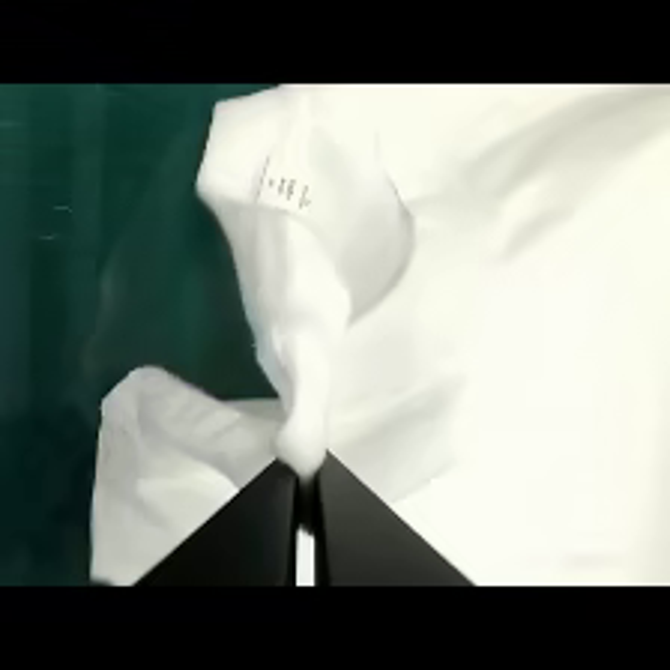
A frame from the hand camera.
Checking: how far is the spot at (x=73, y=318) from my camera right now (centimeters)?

25 cm

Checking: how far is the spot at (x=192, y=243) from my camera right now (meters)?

0.27 m

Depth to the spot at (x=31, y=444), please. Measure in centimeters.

24 cm

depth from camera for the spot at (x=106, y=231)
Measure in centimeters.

26 cm

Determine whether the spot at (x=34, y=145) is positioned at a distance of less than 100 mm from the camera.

no

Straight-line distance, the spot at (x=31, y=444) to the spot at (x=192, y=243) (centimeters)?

9 cm

